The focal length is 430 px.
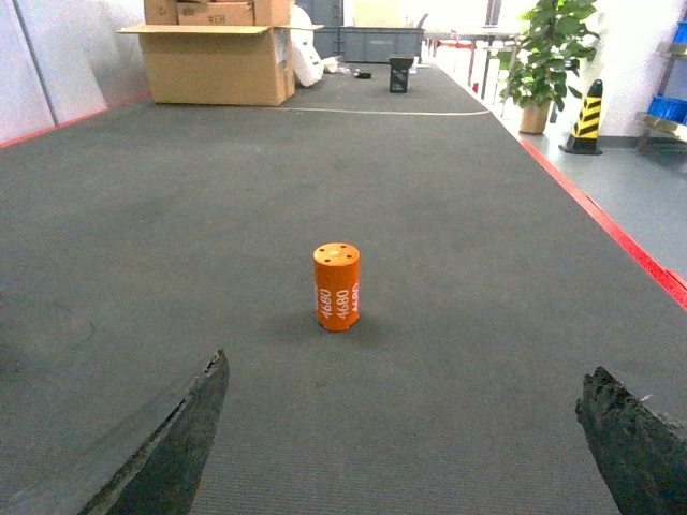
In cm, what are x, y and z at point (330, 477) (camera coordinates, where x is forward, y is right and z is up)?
(30.7, -1.3, -15.3)

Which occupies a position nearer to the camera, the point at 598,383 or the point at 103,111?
the point at 598,383

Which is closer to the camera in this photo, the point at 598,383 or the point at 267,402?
the point at 598,383

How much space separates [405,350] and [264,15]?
4.427 feet

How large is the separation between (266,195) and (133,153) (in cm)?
43.9

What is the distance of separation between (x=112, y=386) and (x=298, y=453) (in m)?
0.186

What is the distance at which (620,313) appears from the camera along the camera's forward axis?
1.563ft

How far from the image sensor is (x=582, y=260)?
0.585 metres

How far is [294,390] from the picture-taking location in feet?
1.238

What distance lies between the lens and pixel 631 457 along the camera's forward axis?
82 mm

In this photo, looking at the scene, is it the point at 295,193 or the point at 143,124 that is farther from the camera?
the point at 143,124

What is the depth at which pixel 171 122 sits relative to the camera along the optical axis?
1.268 m

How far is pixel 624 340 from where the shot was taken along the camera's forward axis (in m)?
0.438

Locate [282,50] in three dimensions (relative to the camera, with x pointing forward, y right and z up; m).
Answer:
(1.493, -0.228, 0.762)

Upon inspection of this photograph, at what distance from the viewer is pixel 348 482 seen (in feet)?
1.001

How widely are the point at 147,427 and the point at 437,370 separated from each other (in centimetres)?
35.1

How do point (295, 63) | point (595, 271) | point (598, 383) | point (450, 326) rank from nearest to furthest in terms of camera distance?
point (598, 383) → point (450, 326) → point (595, 271) → point (295, 63)

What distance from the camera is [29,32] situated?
45.29 inches

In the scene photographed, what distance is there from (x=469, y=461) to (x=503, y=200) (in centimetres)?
56.5

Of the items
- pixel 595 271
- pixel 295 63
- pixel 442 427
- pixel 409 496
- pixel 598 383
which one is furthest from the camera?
pixel 295 63

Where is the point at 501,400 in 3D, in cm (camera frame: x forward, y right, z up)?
(36.8, 13.4, -11.6)

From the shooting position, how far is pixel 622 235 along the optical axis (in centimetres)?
64.0

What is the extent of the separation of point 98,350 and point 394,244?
391 millimetres
